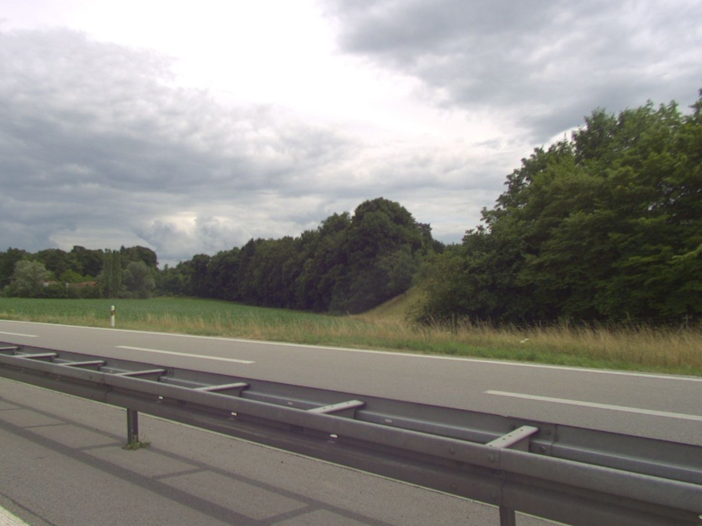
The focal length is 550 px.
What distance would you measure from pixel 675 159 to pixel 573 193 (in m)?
4.88

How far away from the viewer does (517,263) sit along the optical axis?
103ft

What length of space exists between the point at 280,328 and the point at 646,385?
1765cm

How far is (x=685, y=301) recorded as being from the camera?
25553 mm

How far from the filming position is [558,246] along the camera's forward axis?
28736mm

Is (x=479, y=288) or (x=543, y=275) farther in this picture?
(x=479, y=288)

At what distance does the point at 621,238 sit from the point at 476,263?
7.78m

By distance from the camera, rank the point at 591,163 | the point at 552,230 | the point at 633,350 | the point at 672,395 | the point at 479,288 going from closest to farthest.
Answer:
the point at 672,395, the point at 633,350, the point at 552,230, the point at 479,288, the point at 591,163

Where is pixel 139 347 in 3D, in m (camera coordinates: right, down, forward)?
(-6.63, 2.58, 16.58)

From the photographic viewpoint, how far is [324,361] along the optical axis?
13553mm

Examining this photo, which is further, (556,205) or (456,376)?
(556,205)

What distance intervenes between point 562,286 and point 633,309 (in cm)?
318

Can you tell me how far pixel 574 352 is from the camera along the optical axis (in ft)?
58.9

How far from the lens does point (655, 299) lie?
93.7 ft

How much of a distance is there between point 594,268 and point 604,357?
1252cm

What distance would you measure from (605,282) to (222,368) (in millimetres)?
21601

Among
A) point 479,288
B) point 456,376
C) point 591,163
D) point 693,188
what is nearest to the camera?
point 456,376

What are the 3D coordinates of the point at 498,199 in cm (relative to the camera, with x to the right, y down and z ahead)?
(1134, -479, 4459)

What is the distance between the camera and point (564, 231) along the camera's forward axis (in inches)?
1165

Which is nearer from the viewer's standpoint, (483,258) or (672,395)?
(672,395)

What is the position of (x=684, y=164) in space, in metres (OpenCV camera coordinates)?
(14.42, -4.16, 25.70)

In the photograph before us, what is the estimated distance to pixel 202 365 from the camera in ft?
40.5

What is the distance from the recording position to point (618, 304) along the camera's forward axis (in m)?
27.1
